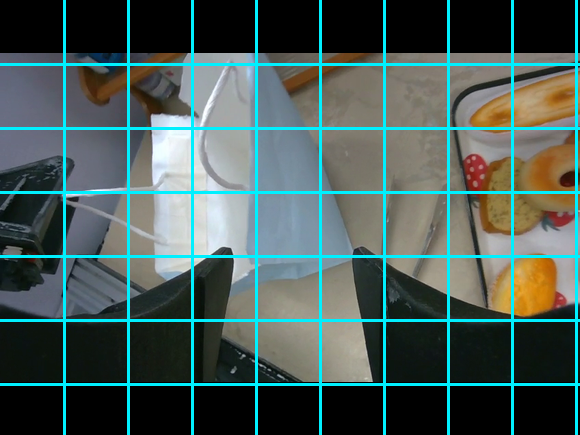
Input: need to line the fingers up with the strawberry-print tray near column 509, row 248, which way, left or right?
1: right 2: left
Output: 1
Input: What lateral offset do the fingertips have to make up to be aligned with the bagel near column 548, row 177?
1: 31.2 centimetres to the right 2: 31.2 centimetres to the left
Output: 1
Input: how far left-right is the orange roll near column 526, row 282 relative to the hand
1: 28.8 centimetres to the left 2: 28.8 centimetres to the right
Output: 2
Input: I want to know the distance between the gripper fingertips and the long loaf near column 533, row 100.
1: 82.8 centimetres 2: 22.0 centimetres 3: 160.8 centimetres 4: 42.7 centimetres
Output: 4
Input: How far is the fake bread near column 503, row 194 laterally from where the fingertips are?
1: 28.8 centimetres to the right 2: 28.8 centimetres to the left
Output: 1
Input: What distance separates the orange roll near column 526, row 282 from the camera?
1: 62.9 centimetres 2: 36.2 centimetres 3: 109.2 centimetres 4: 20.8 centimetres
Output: 2
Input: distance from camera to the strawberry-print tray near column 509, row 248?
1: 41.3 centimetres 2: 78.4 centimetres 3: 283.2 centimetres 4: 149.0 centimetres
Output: 1
